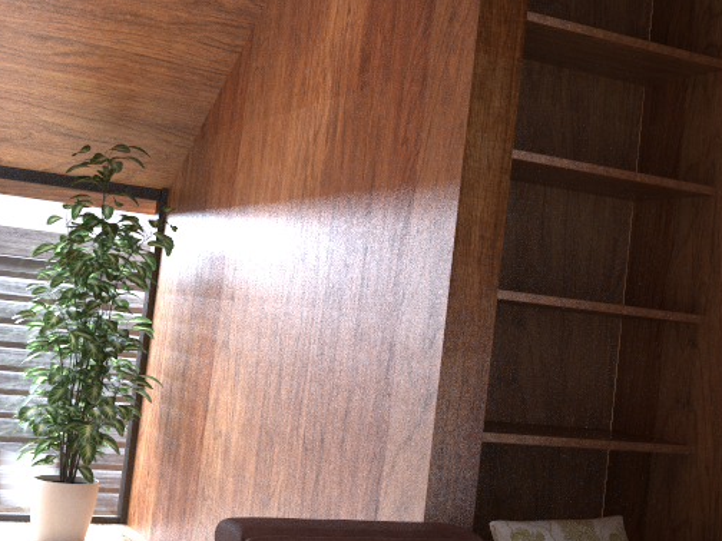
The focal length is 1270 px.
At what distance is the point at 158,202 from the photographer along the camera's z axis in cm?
607

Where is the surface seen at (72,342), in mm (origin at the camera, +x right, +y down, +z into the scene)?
(-1150, 288, 5239)

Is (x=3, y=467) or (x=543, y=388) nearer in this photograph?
(x=543, y=388)

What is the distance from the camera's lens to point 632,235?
158 inches

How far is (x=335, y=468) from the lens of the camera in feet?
12.6

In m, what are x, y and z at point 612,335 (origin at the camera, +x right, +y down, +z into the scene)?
(0.80, 0.21, 3.99)

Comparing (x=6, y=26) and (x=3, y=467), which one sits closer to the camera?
(x=6, y=26)

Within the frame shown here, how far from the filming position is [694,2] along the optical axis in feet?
12.6

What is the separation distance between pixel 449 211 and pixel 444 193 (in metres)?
0.06

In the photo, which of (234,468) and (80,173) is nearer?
(234,468)

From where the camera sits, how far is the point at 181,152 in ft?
19.1

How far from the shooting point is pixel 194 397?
207 inches

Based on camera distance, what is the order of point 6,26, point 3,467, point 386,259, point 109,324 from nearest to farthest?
1. point 386,259
2. point 6,26
3. point 109,324
4. point 3,467

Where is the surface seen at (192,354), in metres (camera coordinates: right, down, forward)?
(-0.69, 0.35, 5.36)

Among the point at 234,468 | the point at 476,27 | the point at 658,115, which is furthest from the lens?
the point at 234,468

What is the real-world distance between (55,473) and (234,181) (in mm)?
1718

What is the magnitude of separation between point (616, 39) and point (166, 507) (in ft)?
9.68

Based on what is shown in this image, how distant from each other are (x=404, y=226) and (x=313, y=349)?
0.71 metres

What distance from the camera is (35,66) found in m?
5.24

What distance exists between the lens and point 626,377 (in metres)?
3.95

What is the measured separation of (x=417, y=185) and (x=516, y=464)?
0.94 m

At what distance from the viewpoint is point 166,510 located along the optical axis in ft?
17.8

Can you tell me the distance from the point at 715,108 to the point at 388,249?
106cm
